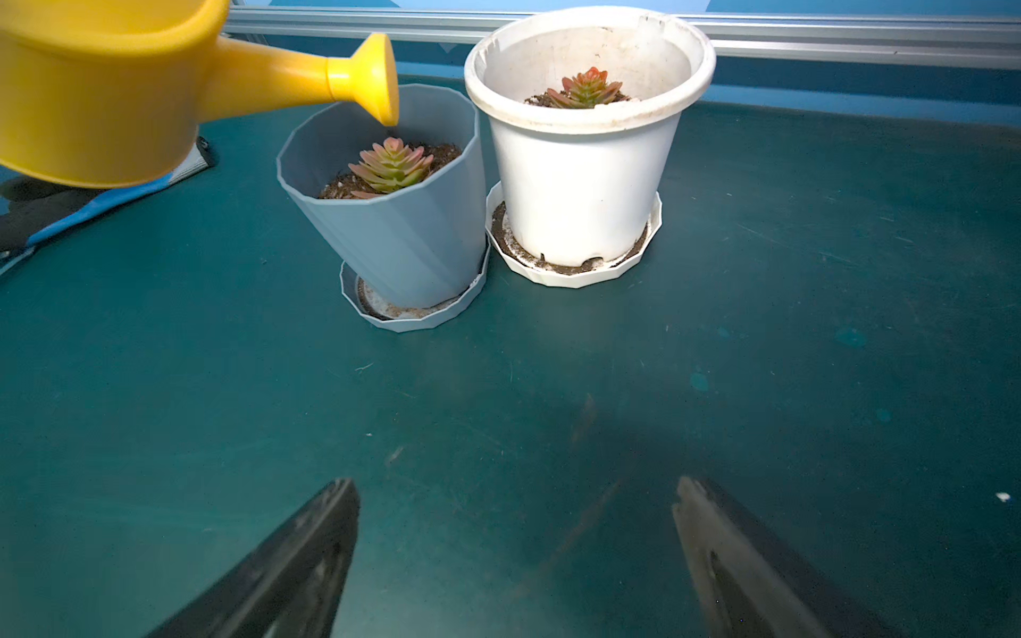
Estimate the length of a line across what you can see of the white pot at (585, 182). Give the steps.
Real size ≈ 16.0 cm
Edges: (463, 73), (665, 164)
Apparent size = sqrt((665 - 463)^2 + (164 - 73)^2) = 222 px
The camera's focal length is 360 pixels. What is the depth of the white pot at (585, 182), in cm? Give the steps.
Depth = focal length * real size / apparent size = 360 * 16.0 / 222 = 25.9 cm
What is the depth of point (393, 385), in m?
0.289
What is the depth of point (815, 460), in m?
0.232
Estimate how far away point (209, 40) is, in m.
0.138
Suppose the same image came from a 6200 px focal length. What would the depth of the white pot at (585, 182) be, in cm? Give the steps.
Depth = focal length * real size / apparent size = 6200 * 16.0 / 222 = 446.8 cm
